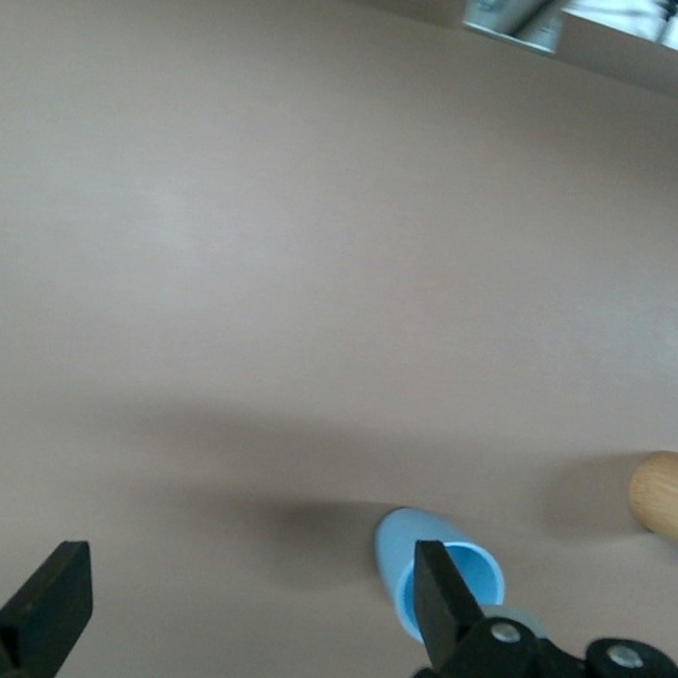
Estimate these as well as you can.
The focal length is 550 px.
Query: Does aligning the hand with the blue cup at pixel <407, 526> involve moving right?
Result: yes
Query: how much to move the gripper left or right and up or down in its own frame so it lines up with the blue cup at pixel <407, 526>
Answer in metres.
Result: 0.110 m right; 0.116 m down
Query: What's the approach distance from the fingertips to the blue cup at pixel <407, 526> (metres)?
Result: 0.288 m
